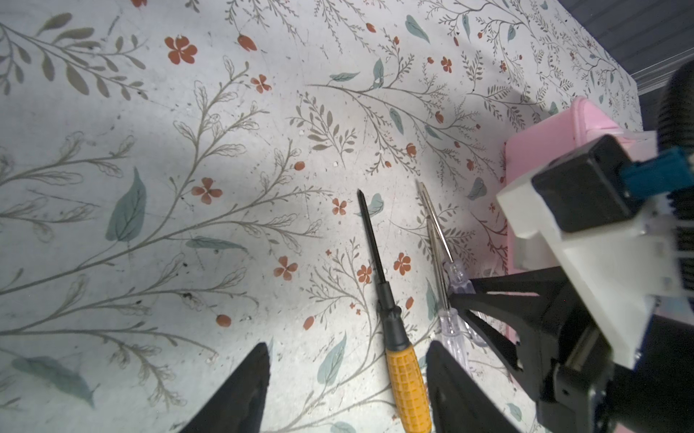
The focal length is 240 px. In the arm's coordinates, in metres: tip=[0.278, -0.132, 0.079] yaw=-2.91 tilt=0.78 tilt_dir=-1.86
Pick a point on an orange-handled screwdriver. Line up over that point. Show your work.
Orange-handled screwdriver: at (403, 366)
Where the gripper would land: (297, 323)
Offset right in the picture ≈ 0.066 m
Offset up in the picture ≈ -0.028 m
Picture right, in the arm's axes = (cos(yaw), sin(yaw)) = (cos(-2.91), sin(-2.91)) = (-0.973, -0.230)
Picture up, in the arm's axes = (-sin(yaw), cos(yaw)) = (0.230, -0.973)
Move = offset right * picture right + offset up * picture up = 0.066 * (-0.973, -0.230) + (-0.028) * (0.230, -0.973) = (-0.071, 0.012) m
New position = tip + move = (0.278, -0.132) + (-0.071, 0.012) = (0.207, -0.120) m
Distance to move = sqrt((-0.071)^2 + 0.012^2) = 0.072 m
Lined up before the move (within 0.02 m)? 0.072 >= 0.02, so no
